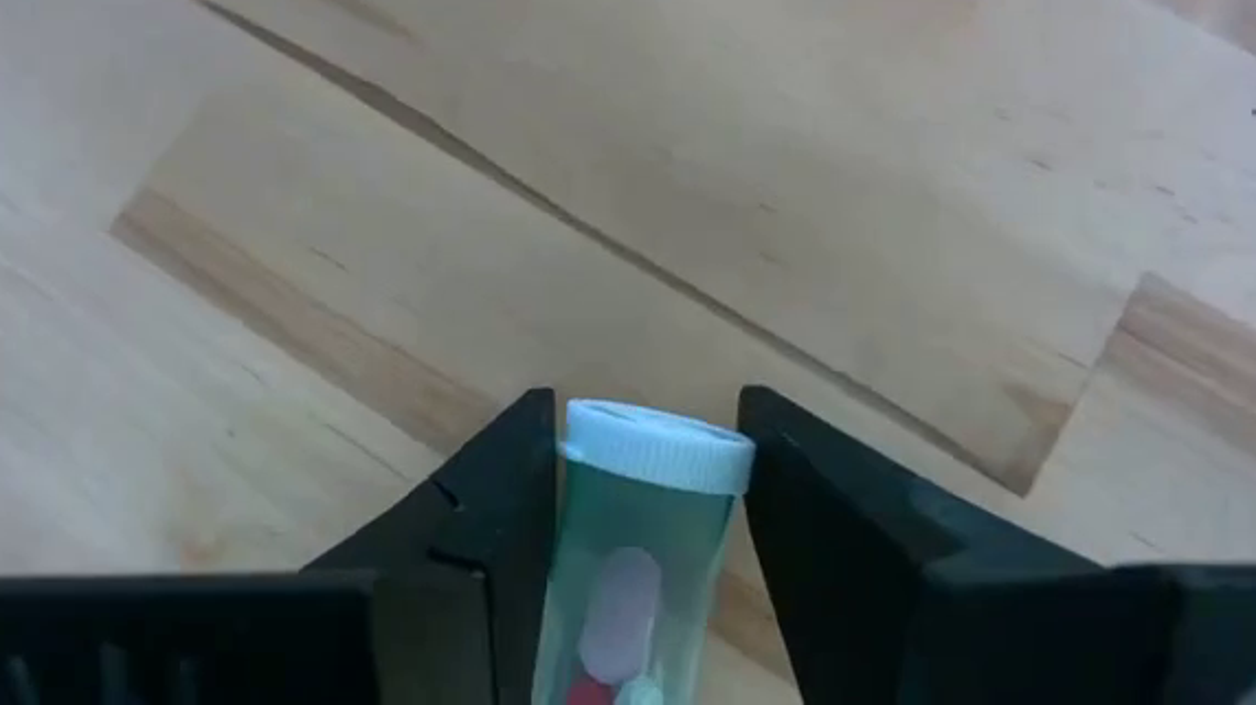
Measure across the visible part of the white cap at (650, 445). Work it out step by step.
Physical size ≈ 2.5 cm
Edge pixels: (566, 426), (750, 469)
Apparent size = sqrt((750 - 566)^2 + (469 - 426)^2) = 189 px
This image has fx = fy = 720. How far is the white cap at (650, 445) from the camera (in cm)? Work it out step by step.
Distance = focal length * physical size / apparent size = 720 * 2.5 / 189 = 9.5 cm
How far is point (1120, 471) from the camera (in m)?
0.114
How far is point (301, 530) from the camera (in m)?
0.122
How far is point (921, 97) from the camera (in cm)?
12.8
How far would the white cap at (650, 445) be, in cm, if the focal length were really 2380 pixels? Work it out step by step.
Distance = focal length * physical size / apparent size = 2380 * 2.5 / 189 = 31.5 cm
